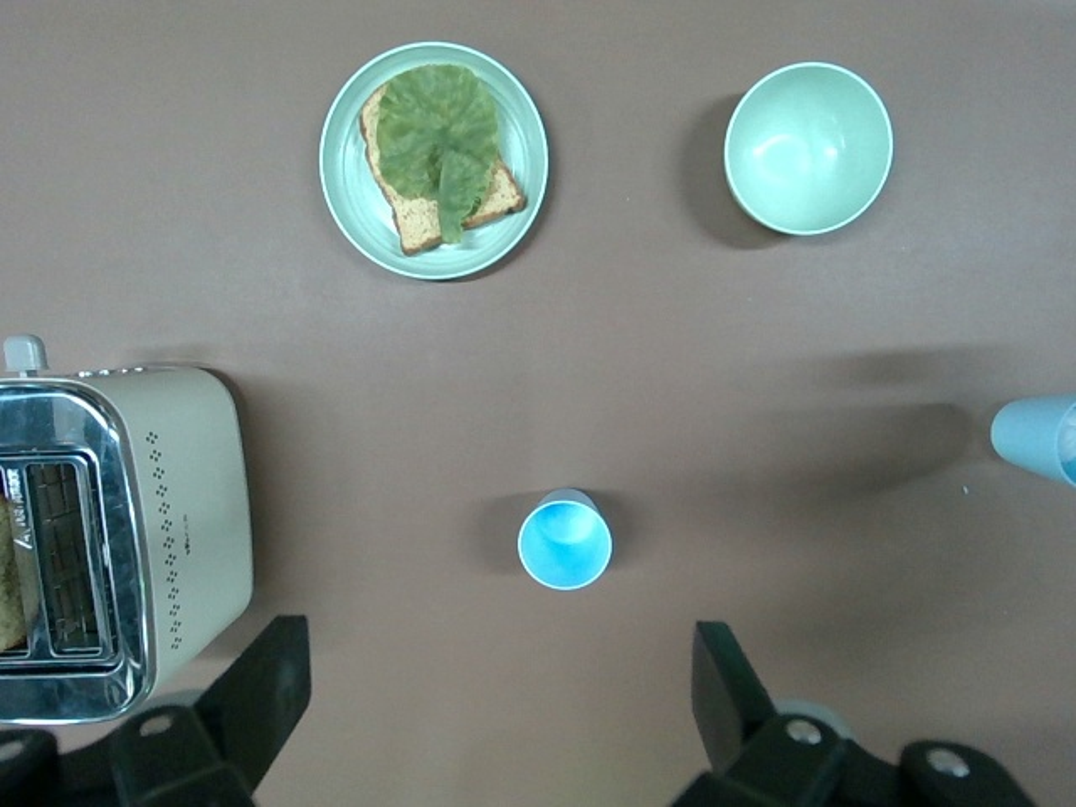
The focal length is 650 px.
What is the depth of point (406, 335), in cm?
60.3
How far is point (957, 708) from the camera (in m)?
0.635
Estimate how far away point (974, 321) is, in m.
0.588
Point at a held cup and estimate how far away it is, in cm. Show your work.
Position in the image: (1039, 443)
Endpoints: (1033, 399), (1033, 471)
Size in pixels = 471 - 399 = 72 px
Actual size ≈ 6.1 cm
Distance = focal length × actual size / size in pixels = 650 × 6.1 / 72 = 55.1 cm
